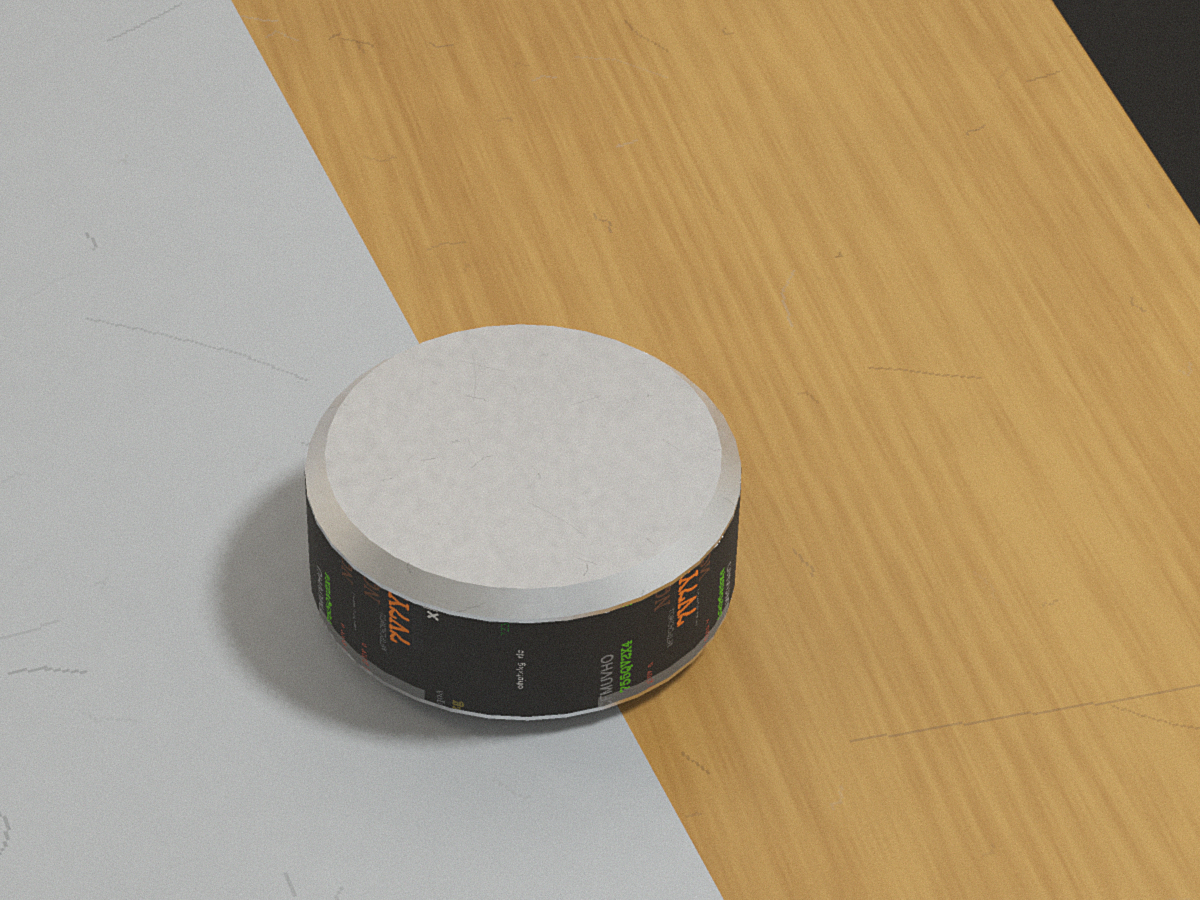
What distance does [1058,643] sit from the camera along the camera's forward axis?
665mm

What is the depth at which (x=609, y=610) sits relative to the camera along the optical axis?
62.6 centimetres

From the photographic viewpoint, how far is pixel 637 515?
0.638 m

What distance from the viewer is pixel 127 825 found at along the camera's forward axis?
24.56 inches

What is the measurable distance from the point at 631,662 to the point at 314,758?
0.206 ft

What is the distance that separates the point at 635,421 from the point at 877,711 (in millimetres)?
74

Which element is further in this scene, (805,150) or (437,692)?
(805,150)

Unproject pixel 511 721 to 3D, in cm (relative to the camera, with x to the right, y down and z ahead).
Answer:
(-1.7, 5.2, 64.6)

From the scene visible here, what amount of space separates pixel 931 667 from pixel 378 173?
196mm

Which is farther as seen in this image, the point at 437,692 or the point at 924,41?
the point at 924,41

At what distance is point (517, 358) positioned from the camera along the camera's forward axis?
0.672m

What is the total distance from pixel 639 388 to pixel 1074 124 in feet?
0.585

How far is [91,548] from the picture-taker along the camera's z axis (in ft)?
2.229

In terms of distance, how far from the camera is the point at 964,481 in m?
0.700

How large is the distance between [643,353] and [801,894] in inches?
4.74

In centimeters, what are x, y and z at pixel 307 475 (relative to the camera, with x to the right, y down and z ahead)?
(-5.7, 0.5, 65.0)

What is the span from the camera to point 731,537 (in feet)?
2.128

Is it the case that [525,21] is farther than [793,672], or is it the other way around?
[525,21]

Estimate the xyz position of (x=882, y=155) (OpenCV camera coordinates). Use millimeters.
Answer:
(66, -69, 785)

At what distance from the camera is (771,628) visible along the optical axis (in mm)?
667
